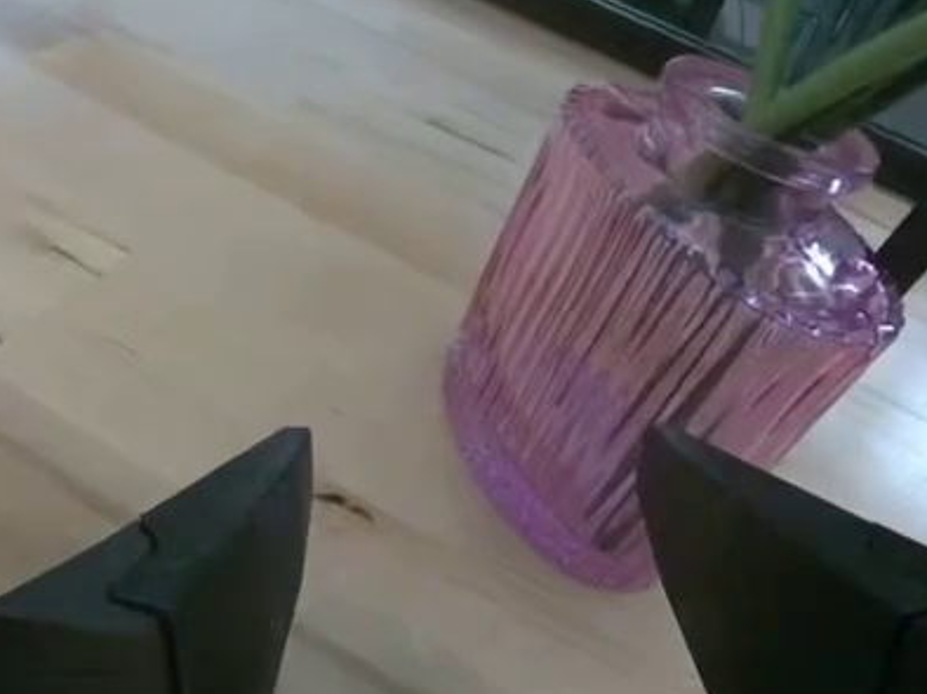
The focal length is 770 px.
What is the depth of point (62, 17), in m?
0.241
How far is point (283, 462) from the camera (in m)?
0.091
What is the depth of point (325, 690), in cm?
11.2
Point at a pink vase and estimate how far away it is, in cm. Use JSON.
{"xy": [662, 321], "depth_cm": 11.1}
